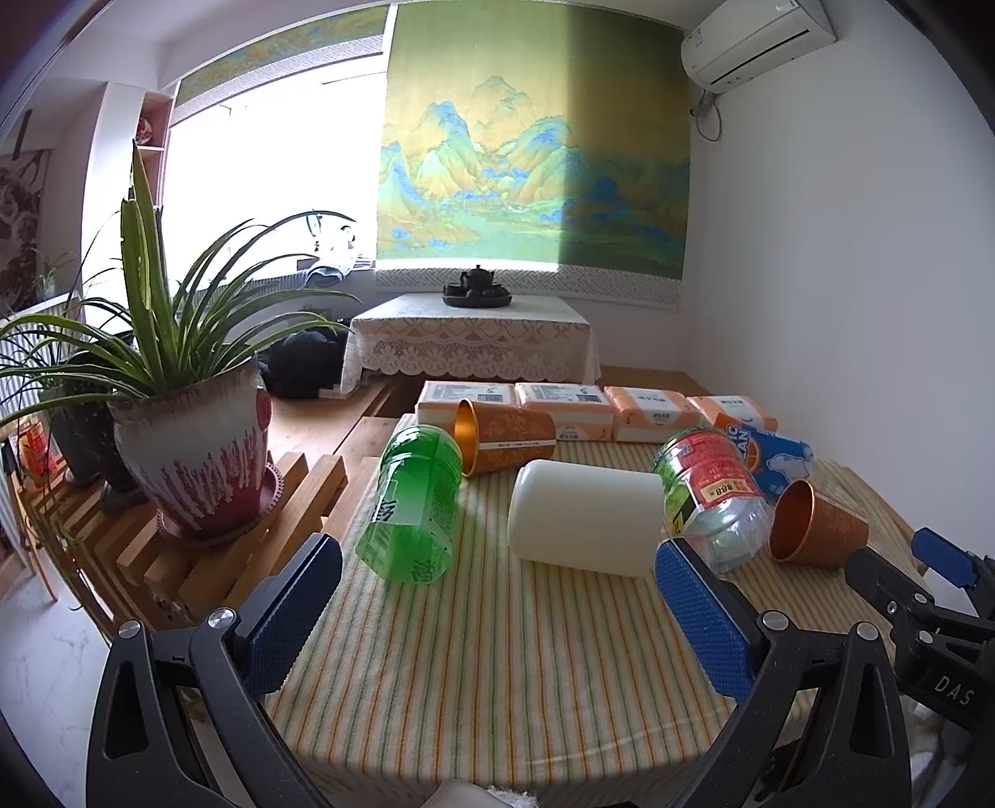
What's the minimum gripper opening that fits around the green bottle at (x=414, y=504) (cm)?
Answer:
5.8 cm
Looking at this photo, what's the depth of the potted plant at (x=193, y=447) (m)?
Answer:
0.219 m
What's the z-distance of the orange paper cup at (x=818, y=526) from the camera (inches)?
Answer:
8.5 in
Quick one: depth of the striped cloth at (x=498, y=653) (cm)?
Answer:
19.9 cm
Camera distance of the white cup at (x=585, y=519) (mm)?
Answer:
233 mm
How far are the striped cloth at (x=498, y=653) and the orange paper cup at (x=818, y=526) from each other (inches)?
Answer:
10.2 in
